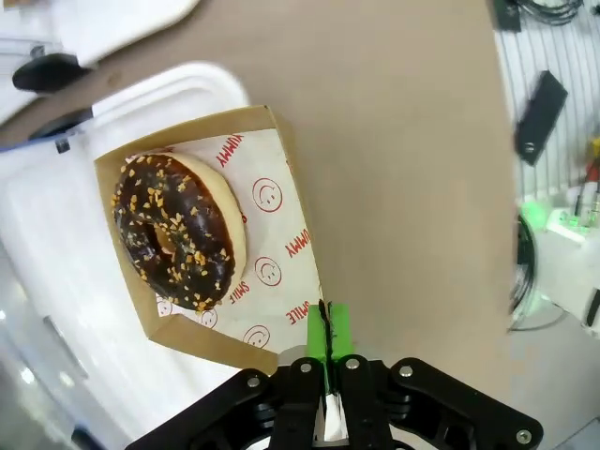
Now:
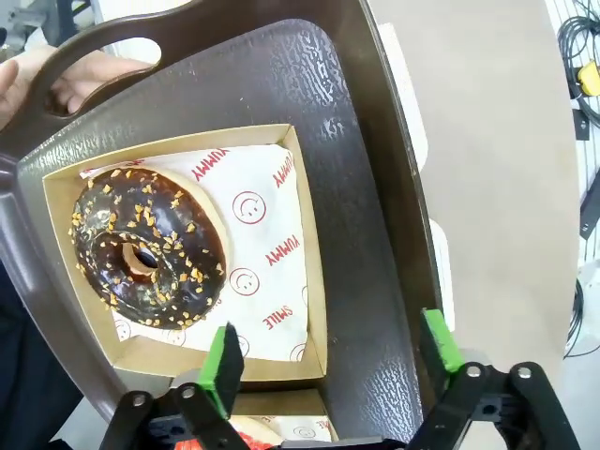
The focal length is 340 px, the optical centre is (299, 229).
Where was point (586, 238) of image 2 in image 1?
[533, 163]
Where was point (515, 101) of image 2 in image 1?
out of view
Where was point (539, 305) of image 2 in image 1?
[453, 233]
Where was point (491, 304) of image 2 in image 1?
[363, 224]
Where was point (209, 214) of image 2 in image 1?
moved
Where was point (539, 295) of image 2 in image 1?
[451, 217]
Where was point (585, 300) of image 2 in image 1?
[538, 251]
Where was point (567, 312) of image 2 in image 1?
[506, 252]
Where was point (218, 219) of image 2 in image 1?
moved
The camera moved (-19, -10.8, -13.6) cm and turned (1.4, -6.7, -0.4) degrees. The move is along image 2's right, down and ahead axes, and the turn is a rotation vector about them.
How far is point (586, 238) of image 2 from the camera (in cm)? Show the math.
Match in image 1: (533, 163)
Lens distortion: too large to triangulate
Depth by eye: about 52.7 cm
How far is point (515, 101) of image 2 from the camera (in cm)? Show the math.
Match in image 1: out of view, so can't triangulate
Depth by eye: about 35.0 cm
